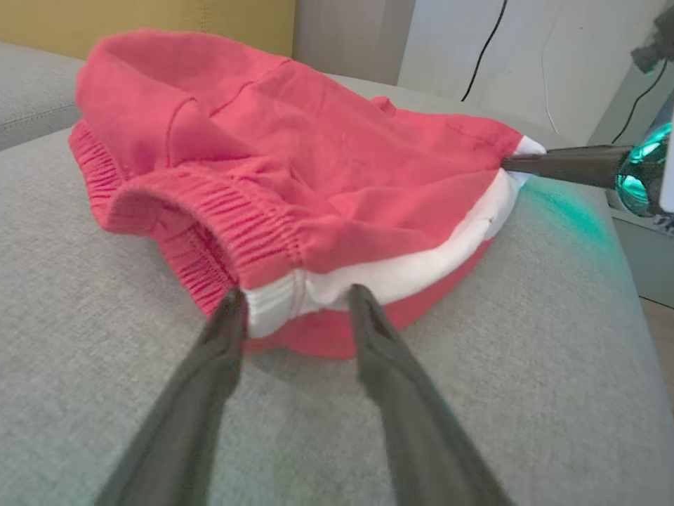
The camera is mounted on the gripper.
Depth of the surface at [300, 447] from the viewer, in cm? 10.6 centimeters, roughly.
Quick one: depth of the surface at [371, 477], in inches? 4.2 inches, roughly.
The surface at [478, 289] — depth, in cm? Its depth is about 19.1 centimeters.
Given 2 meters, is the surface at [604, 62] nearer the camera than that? yes
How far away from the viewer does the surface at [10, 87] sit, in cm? Its depth is about 40.2 centimeters.
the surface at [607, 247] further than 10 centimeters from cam yes
